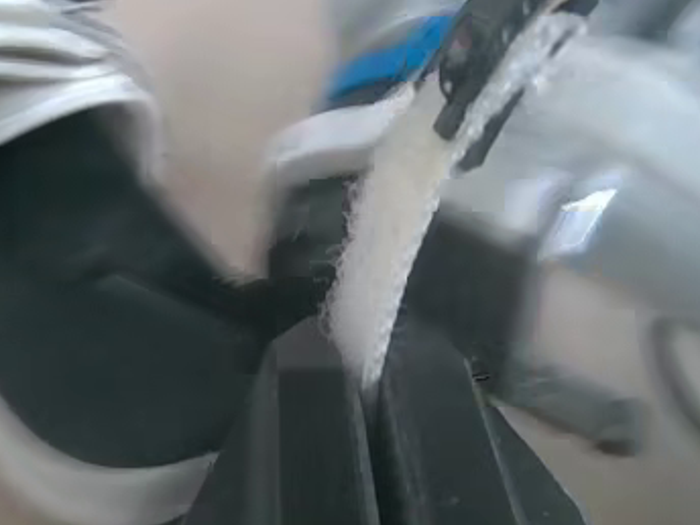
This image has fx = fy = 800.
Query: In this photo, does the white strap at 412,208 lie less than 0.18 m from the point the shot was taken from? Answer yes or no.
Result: Yes.
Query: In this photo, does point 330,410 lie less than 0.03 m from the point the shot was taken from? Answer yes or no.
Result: No.
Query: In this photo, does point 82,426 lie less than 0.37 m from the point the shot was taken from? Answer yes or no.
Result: Yes.
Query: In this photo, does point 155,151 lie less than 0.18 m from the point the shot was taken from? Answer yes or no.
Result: No.
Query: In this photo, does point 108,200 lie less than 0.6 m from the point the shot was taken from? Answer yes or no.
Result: Yes.
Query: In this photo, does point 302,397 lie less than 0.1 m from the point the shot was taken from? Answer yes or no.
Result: Yes.
